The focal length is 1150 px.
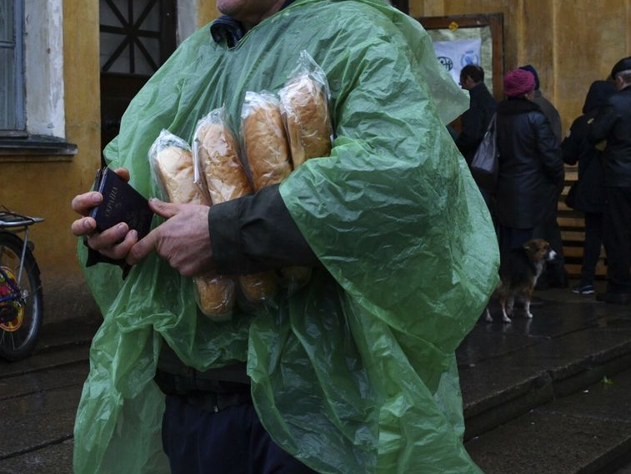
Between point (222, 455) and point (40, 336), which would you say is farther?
point (40, 336)

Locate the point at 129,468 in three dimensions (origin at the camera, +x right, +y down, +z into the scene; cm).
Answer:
(-40, 50, 248)

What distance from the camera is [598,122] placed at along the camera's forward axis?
9355mm

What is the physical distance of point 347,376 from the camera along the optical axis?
216cm

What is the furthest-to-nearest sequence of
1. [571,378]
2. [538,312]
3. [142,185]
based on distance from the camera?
[538,312] → [571,378] → [142,185]

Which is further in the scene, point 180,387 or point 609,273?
point 609,273

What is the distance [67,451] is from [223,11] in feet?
9.00

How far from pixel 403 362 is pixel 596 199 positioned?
8.18 meters

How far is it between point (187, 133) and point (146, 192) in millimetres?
150

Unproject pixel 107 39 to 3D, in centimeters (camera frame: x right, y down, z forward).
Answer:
(-154, -146, 845)

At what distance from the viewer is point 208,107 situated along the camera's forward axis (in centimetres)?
240

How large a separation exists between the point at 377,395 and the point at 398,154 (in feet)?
1.46

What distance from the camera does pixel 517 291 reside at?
855 centimetres

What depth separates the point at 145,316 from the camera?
90.0 inches

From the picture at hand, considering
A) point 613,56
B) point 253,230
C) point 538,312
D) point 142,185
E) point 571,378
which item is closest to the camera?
point 253,230

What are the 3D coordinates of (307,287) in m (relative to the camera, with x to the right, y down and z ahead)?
(-0.01, 0.10, 2.18)

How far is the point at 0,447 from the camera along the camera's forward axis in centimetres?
466

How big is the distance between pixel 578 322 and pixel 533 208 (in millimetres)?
927

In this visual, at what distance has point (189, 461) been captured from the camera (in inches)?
91.0

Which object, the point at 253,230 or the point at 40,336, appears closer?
the point at 253,230

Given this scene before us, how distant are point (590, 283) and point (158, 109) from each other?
330 inches

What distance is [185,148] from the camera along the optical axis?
2.26 m

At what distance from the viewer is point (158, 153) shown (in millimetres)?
2260
